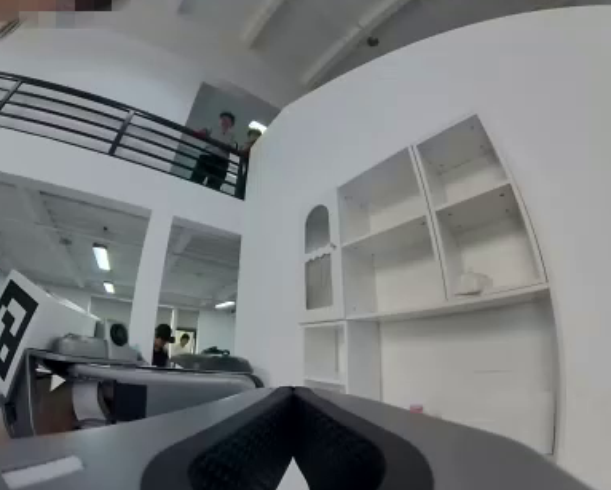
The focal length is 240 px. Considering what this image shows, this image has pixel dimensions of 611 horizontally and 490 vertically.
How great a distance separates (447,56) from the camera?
1.128m

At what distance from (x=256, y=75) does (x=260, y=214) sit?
3.124 metres

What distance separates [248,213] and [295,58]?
11.331 ft

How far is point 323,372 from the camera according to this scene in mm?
1113

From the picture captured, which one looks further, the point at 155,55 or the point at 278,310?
the point at 155,55

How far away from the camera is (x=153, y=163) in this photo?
101.21 inches

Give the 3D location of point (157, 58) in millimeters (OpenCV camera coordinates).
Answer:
(-2301, -3006, 2934)

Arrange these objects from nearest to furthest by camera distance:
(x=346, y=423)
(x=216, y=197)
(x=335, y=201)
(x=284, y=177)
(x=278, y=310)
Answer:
(x=346, y=423) → (x=335, y=201) → (x=278, y=310) → (x=284, y=177) → (x=216, y=197)

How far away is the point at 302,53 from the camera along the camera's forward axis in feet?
12.730

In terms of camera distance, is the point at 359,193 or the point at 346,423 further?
the point at 359,193

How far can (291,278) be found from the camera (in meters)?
1.726

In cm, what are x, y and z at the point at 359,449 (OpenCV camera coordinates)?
(1.7, 6.1, 5.8)

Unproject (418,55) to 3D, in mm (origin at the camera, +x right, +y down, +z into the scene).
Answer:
(754, -1266, 1308)

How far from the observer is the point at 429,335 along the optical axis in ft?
2.931

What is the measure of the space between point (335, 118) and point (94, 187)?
223.8 cm

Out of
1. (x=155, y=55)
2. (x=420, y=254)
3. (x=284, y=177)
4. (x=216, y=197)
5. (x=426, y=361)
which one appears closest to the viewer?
(x=426, y=361)

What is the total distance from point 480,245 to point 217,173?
3.205 metres

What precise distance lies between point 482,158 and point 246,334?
207.6cm

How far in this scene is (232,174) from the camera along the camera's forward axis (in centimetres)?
324.3

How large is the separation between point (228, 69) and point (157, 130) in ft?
6.116

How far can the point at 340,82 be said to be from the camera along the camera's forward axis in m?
1.948

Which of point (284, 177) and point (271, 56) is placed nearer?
point (284, 177)

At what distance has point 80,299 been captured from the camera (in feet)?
14.609
